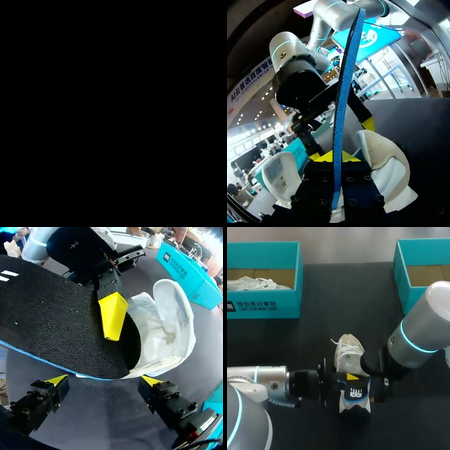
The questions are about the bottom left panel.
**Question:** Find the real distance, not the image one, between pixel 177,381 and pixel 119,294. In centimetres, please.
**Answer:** 24.9

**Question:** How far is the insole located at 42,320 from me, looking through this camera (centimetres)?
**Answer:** 4.3

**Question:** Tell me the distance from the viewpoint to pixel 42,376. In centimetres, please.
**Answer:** 16.4

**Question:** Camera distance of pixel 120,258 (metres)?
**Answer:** 0.095

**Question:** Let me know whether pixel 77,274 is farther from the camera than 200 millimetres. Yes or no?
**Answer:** no

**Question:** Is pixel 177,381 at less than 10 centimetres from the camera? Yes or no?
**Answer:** no

